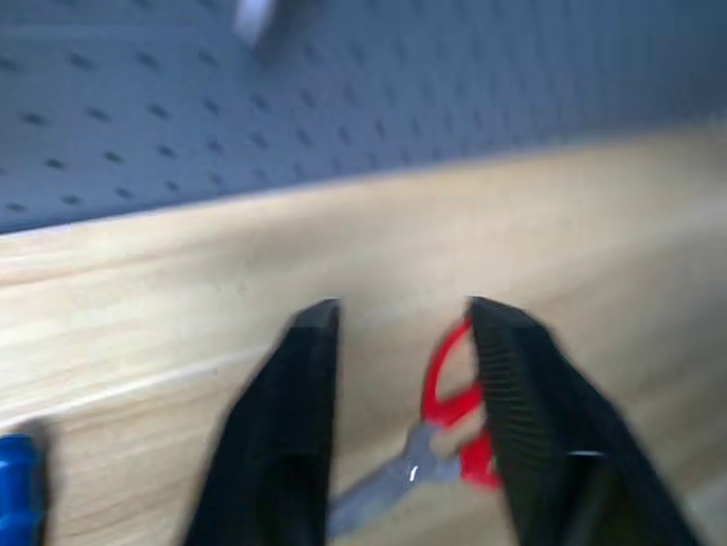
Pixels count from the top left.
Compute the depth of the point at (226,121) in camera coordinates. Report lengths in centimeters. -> 24.0 centimeters
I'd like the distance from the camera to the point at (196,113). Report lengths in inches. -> 9.1 inches
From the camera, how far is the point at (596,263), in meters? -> 0.300 meters
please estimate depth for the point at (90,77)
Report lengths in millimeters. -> 197 millimeters
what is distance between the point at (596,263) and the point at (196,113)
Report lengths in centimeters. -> 26.3 centimeters
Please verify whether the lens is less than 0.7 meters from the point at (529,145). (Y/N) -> Y
